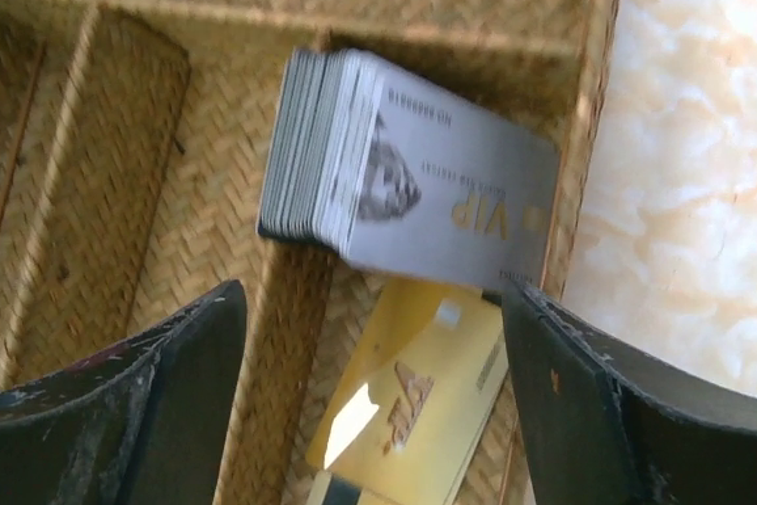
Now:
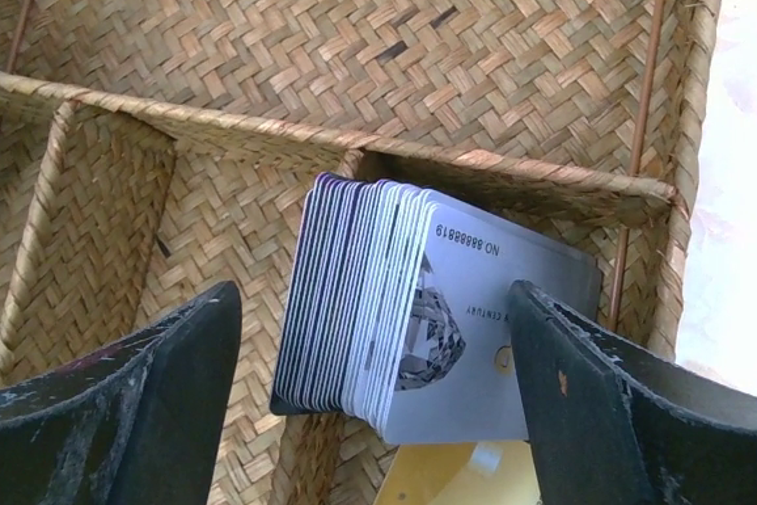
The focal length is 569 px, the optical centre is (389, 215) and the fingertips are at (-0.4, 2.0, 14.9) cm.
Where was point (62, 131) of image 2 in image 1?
[91, 29]
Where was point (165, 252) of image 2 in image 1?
[181, 150]
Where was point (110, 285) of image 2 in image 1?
[135, 171]
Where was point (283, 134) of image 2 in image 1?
[266, 22]
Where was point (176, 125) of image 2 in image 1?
[185, 30]
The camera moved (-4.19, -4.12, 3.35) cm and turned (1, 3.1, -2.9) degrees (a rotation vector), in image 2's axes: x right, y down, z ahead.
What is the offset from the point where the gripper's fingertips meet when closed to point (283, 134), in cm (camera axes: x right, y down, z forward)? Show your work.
In image 1: (266, 22)
Lens distortion: small
With the camera's turn undone = (266, 22) rotated by (-1, -3.1, 2.9) degrees = (244, 24)
Disparity in y = 24 - 134 = -110 px
Pixels from centre = 24 - 215 = -191 px
Depth = (focal length * move down - pixels from centre * move ahead) / disparity = (569 * (-4.12) - (-191) * 3.35) / (-110) = (-2344.28 - (-639.85)) / (-110) = -1704.43 / (-110) = 15.5 cm
Right of the camera = (x - centre x) * depth / focal length = (283 - 389) * 15.5 / 569 = -2.9 cm
Down from the camera = (y - centre y) * depth / focal length = (134 - 215) * 15.5 / 569 = -2.2 cm
From the fingertips = (right, down, depth) - fingertips = (-2.9, -2.2, 15.5) - (-0.4, 2.0, 14.9) = (-2.5, -4.2, 0.6) cm
Between the fingers? no
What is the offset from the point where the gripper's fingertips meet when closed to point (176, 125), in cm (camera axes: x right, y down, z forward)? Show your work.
In image 1: (185, 30)
Lens distortion: small
With the camera's turn undone = (185, 30) rotated by (-1, -3.1, 2.9) degrees = (160, 26)
Disparity in y = 26 - 125 = -99 px
Pixels from centre = 26 - 215 = -189 px
Depth = (focal length * move down - pixels from centre * move ahead) / disparity = (569 * (-4.12) - (-189) * 3.35) / (-99) = (-2344.28 - (-633.15)) / (-99) = -1711.13 / (-99) = 17.3 cm
Right of the camera = (x - centre x) * depth / focal length = (176 - 389) * 17.3 / 569 = -6.5 cm
Down from the camera = (y - centre y) * depth / focal length = (125 - 215) * 17.3 / 569 = -2.7 cm
From the fingertips = (right, down, depth) - fingertips = (-6.5, -2.7, 17.3) - (-0.4, 2.0, 14.9) = (-6.1, -4.7, 2.4) cm
Between the fingers? no
